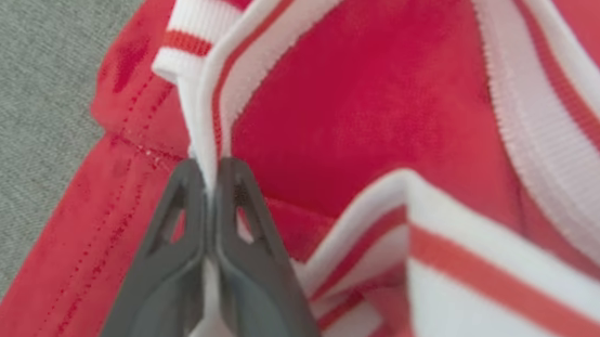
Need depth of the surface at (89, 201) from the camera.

12.9 cm

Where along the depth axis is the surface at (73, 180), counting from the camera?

13.0 cm

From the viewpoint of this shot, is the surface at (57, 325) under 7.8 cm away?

No

